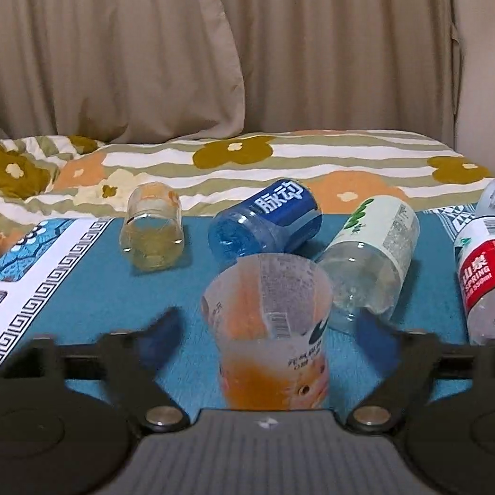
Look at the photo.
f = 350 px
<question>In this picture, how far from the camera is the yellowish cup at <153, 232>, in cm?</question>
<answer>30.4cm.</answer>
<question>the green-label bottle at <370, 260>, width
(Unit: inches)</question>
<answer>Best guess: 2.3in.</answer>
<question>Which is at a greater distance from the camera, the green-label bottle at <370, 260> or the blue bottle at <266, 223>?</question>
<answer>It would be the blue bottle.</answer>
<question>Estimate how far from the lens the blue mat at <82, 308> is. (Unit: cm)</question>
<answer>I'd say 27.7cm.</answer>
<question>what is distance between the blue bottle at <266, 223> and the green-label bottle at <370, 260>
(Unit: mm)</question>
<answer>About 86mm, straight-line.</answer>
